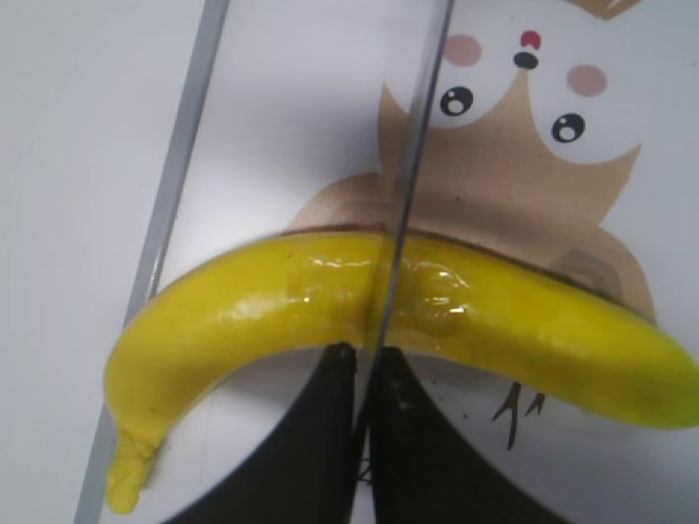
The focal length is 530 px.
[request] Give me the range from the camera to pixel (19, 402).
[reply] 186 millimeters
[request] Work out how far pixel (656, 307) is from the camera's viewpoint.
[reply] 180 millimeters
[request] How far is pixel (111, 163) from where the picture was taken?
[reply] 179 millimeters
[request] Roughly how far is pixel (656, 307) from pixel (606, 214) in the actual scene?
[reply] 36 millimeters
[request] How far is pixel (111, 163) from pixel (19, 402)?
[reply] 89 millimeters
[request] What's the distance to pixel (525, 71) from the camera position?
[reply] 173 millimeters
[request] I'm checking: pixel (388, 249) further than 110 millimeters from the camera?
[reply] yes
[request] Find the distance between pixel (606, 214) and the camera.
[reply] 177 millimeters
